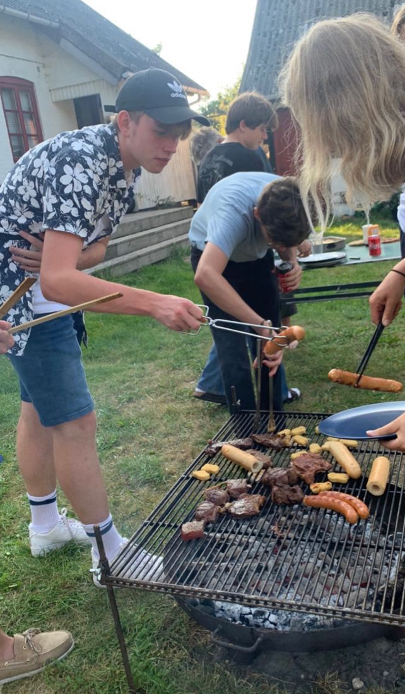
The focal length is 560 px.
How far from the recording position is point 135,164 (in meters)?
2.21

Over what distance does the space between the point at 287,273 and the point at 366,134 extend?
2.30 meters

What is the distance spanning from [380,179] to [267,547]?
4.52 ft

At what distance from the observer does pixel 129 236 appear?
10209 millimetres

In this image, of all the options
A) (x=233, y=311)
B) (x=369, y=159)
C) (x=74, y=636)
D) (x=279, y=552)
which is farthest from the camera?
(x=233, y=311)

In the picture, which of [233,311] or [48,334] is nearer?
[48,334]

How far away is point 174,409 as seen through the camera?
180 inches

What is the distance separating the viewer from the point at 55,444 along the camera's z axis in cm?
238

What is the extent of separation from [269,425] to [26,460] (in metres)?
1.21

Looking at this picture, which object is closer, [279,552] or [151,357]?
[279,552]

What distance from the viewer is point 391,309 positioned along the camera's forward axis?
2.48m

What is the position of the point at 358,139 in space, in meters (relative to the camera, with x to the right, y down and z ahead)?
(0.40, -0.53, 1.44)

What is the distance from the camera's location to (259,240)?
3296 millimetres

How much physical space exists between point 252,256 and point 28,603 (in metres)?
2.21

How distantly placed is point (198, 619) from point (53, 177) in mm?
1698

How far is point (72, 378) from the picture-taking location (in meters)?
2.32

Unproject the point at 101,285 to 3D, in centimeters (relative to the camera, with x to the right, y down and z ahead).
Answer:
(-34, -21, 192)

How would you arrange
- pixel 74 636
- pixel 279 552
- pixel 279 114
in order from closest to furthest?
pixel 279 552, pixel 74 636, pixel 279 114

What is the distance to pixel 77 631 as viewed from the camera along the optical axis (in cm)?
238

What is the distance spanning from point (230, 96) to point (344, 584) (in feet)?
98.1

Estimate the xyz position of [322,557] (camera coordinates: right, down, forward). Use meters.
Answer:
(0.44, 0.78, 2.07)

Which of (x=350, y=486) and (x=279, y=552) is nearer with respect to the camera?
(x=279, y=552)

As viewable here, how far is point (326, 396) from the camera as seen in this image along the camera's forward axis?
14.8ft
